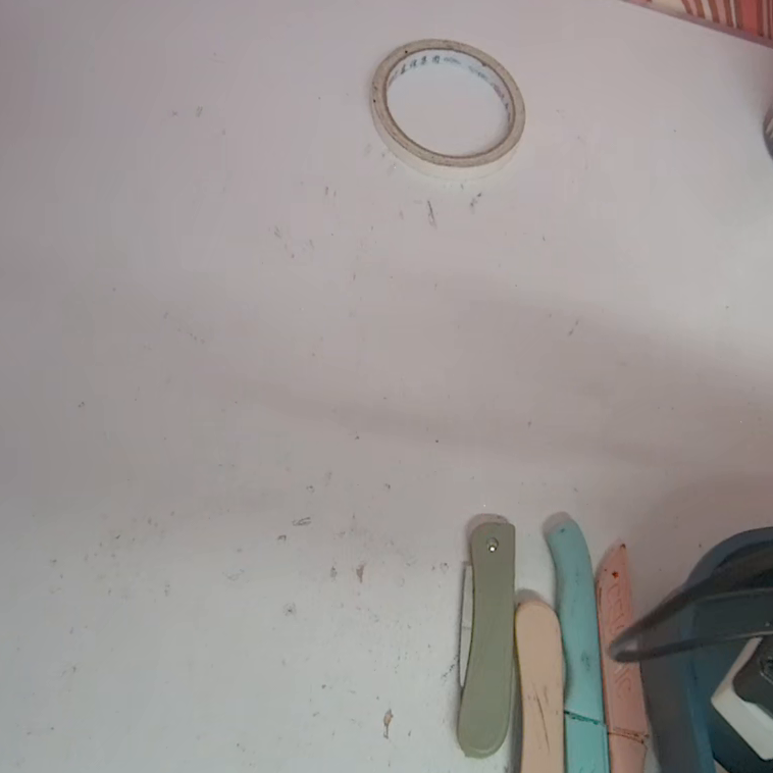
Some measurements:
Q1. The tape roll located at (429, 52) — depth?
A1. about 413 mm

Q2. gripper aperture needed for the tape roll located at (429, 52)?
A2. about 92 mm

